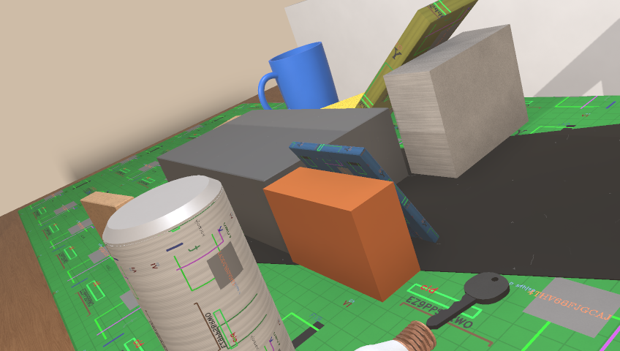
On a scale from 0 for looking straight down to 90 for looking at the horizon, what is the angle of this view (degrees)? 70
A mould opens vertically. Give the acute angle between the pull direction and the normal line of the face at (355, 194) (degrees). 0
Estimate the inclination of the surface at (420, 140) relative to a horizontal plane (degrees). 90
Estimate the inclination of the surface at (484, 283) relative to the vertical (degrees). 90
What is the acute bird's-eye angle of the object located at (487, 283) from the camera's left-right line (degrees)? 25
